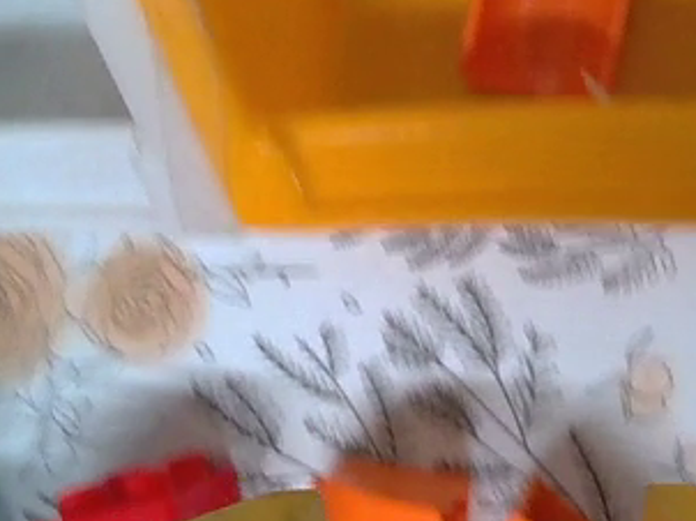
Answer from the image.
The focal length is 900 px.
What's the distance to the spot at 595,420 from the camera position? About 0.193 meters.
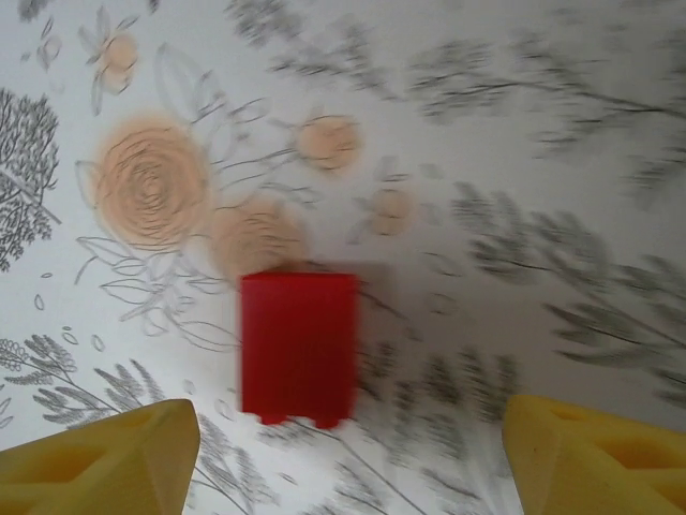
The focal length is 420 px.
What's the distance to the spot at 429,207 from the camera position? About 0.121 meters.
